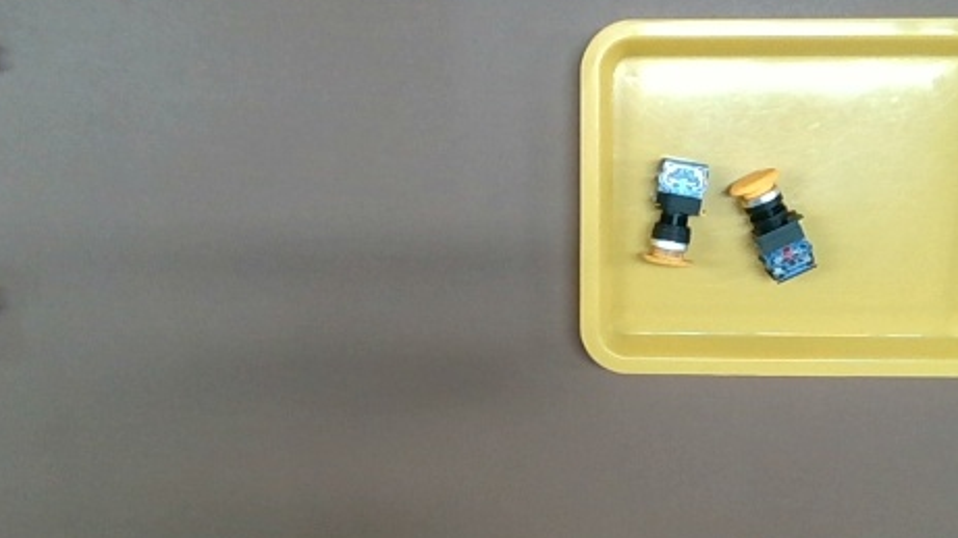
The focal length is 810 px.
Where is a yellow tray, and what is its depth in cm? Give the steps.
Position in the image: (900, 127)
Edges: (814, 21), (814, 374)
Span in the image = 374 - 21 = 353 px
Actual span: about 26.4 cm
Distance from the camera = focal length * actual span / span in the image = 810 * 26.4 / 353 = 60.6 cm
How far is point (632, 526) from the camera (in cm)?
67.6
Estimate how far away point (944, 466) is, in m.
0.652
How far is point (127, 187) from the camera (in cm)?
64.6
